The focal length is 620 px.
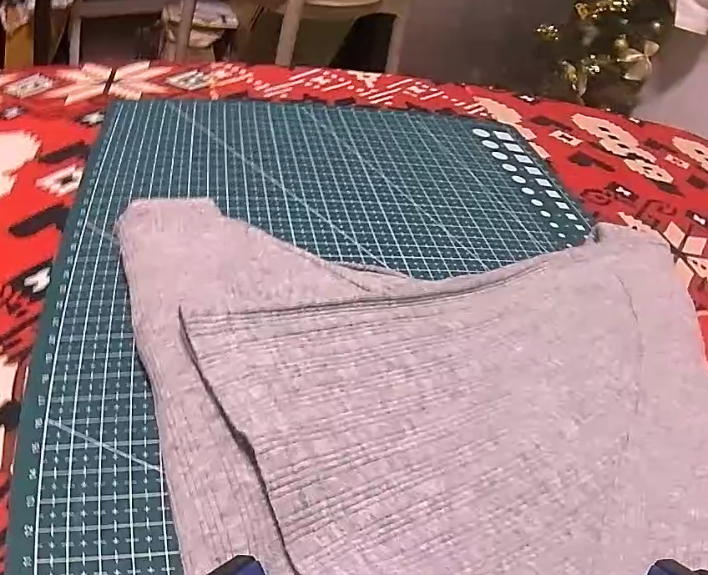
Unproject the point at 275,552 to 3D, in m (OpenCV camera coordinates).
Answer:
(-0.022, 0.067, 0.150)

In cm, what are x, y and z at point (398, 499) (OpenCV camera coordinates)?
(1.2, 5.8, 16.4)

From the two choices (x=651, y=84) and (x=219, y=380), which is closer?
(x=219, y=380)

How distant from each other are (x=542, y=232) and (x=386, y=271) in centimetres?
12.8

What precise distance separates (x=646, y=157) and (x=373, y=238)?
0.336 m

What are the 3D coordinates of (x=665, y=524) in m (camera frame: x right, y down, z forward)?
(0.100, 0.074, 0.171)

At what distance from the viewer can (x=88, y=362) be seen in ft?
0.693

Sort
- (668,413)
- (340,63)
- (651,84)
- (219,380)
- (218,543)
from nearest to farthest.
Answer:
1. (218,543)
2. (219,380)
3. (668,413)
4. (651,84)
5. (340,63)

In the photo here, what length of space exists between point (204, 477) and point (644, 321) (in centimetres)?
18.8

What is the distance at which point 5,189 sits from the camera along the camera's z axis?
0.986 ft

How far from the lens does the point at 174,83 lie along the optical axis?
449mm

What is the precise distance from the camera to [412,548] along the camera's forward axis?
152 mm

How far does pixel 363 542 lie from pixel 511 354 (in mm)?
98

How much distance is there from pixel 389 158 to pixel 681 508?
27.3cm

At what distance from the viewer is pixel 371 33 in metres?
1.613

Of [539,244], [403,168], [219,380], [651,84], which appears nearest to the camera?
[219,380]

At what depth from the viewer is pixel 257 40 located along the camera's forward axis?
1544 mm

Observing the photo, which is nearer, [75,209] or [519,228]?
[75,209]

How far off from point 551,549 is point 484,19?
5.809 ft

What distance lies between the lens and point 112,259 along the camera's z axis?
0.261 metres

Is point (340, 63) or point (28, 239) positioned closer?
point (28, 239)

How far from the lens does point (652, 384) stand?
0.216 m

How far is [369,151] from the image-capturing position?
1.272 ft
